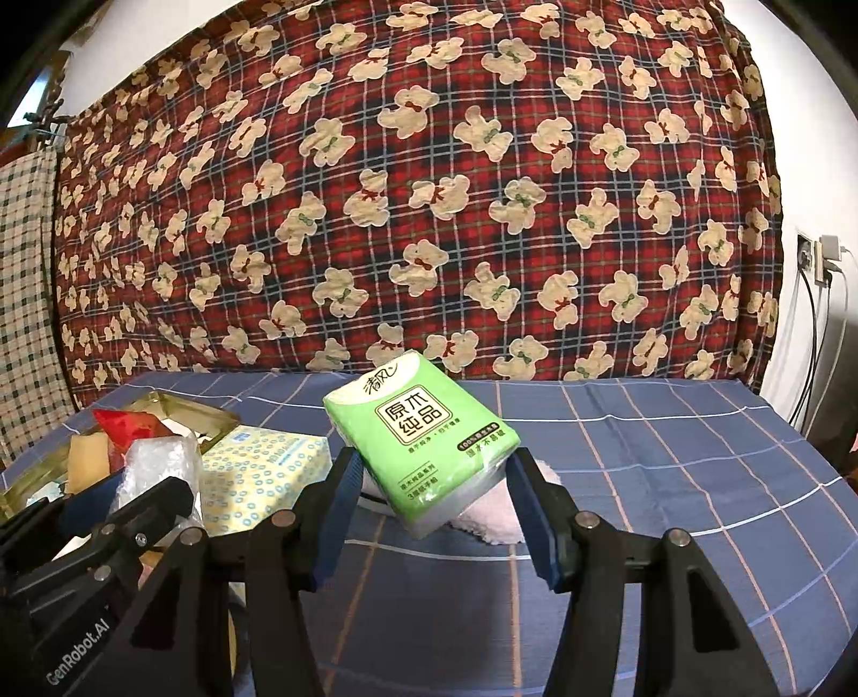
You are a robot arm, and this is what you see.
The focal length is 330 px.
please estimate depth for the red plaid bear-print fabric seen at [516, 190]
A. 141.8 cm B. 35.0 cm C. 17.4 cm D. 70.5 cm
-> B.
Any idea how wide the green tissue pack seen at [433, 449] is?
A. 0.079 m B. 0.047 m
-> B.
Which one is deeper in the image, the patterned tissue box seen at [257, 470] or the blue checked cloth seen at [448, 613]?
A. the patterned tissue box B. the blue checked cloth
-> A.
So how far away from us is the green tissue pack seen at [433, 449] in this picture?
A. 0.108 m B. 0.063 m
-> A.
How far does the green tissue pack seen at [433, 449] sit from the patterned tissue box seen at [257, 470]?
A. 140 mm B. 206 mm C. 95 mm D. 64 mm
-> A.
